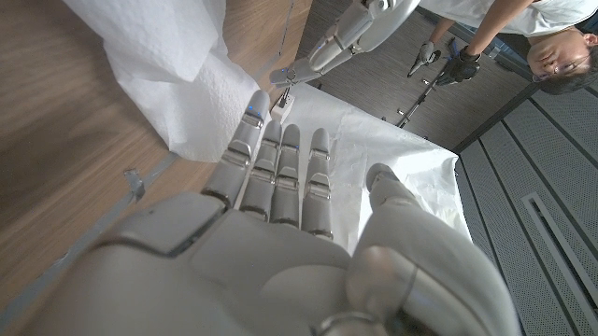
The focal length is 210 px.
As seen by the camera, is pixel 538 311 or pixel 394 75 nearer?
pixel 538 311

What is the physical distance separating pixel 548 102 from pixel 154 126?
2.28 metres

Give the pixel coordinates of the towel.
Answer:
(173,69)

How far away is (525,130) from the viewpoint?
4.928ft

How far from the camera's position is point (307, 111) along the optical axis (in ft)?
2.59

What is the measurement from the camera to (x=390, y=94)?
5.566 feet

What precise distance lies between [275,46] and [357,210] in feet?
1.37

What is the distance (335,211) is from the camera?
1.754 ft

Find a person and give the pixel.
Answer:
(551,47)

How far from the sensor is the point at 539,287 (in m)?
1.05

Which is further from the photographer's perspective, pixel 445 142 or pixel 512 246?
pixel 445 142

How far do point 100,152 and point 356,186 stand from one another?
0.55m

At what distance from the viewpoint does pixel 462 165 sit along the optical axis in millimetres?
1831

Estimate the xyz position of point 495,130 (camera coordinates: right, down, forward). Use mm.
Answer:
(1593, -345, 1713)

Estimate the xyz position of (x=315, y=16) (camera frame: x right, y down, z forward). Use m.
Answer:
(0.087, -1.004, 1.418)

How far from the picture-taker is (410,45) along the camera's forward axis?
1445 mm

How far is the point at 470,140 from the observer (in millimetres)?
1866

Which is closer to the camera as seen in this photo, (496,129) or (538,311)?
(538,311)
